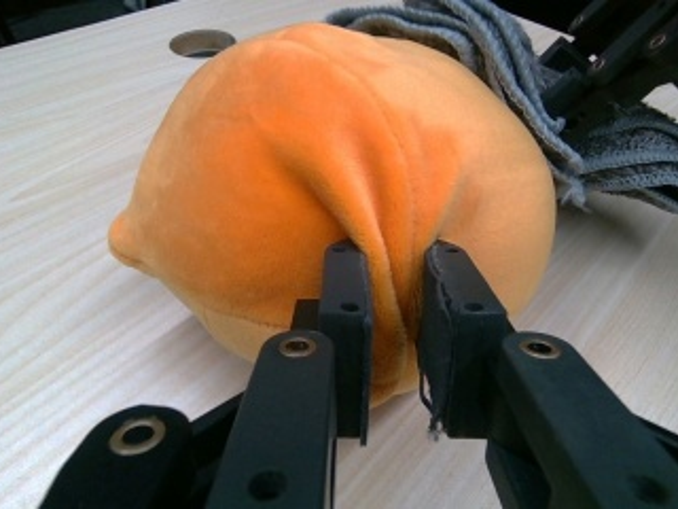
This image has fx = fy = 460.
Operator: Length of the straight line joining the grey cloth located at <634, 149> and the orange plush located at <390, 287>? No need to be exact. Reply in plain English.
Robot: Taking depth into account, the grey cloth located at <634, 149> and the orange plush located at <390, 287> are 14cm apart.
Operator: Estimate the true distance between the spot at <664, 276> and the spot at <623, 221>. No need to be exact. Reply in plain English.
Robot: distance from the spot at <664, 276> to the spot at <623, 221> is roughly 4cm
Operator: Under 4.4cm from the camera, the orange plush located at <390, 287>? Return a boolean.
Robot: False
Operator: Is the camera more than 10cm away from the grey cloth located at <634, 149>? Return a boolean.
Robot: True
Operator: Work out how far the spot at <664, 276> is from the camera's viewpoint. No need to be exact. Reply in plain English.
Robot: Measured from the camera, the spot at <664, 276> is 21cm away.
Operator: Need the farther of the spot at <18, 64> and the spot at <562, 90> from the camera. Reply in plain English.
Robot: Checking the spot at <18, 64> against the spot at <562, 90>, the farther from the camera turns out to be the spot at <18, 64>.
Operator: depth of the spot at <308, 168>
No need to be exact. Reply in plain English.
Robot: The picture puts the spot at <308, 168> at a depth of 9cm.
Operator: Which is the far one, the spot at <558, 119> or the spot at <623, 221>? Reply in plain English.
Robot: Out of the spot at <558, 119> and the spot at <623, 221>, the one further from the camera is the spot at <623, 221>.
